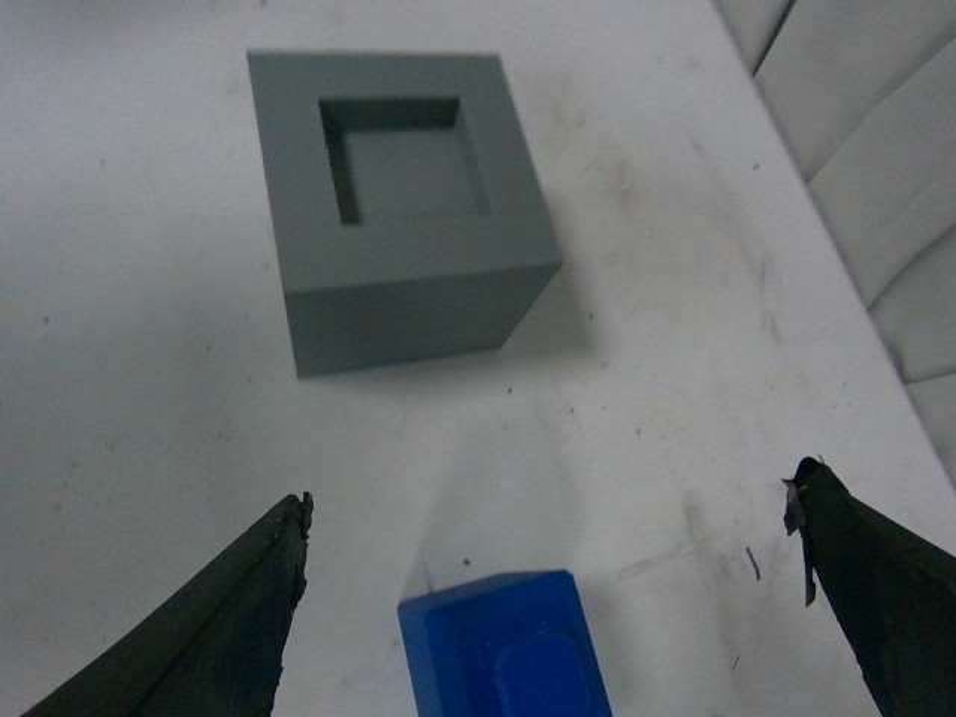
1. whats the distance gripper tips -> the block at pixel (507, 650)
[mm] Format: JSON
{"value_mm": 68}
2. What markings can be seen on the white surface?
It has small dark specks and some brownish smudges and scuffs.
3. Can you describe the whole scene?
A grey block with a square hollow in its top sits on a scuffed white surface, and a blue block is partly in view nearer the camera. Two dark gripper fingers reach in from the lower left and lower right, on either side of the blue block. Pale, creased material shows past the edge of the surface at the upper right.
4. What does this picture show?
It shows a gripper's two dark fingers on either side of a blue block, with a grey hollowed block farther away on a white surface.
